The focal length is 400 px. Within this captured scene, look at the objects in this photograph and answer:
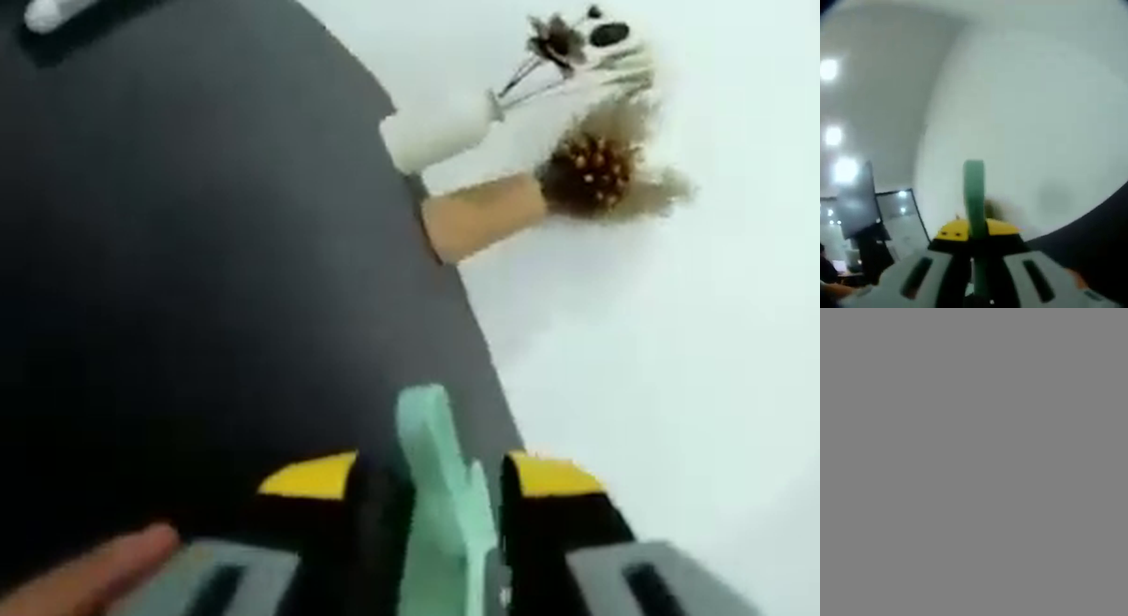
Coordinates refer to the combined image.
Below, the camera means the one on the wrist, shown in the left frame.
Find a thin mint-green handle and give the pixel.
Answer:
(444,566)

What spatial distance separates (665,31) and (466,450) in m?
0.676

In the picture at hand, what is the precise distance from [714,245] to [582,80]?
37.4 cm

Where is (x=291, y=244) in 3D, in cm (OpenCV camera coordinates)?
(-4.9, -2.6, 15.6)

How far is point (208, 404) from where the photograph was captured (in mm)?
89

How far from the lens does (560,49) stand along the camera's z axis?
29.6cm

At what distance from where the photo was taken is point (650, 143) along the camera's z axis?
1.562ft

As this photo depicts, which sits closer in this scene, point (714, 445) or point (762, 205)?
point (762, 205)

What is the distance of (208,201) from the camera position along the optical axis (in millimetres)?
111

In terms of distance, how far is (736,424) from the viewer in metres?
0.545

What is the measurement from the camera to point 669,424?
1.890ft

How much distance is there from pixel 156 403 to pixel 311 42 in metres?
0.299

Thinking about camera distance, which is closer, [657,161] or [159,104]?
[159,104]

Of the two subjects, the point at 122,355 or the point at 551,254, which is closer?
the point at 122,355

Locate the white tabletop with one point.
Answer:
(791, 285)

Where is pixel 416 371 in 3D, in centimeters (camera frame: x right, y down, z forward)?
(0.4, 4.2, 25.4)

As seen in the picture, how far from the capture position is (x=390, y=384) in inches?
8.19

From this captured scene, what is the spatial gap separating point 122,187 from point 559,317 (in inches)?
23.05

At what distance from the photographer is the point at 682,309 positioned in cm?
52.7
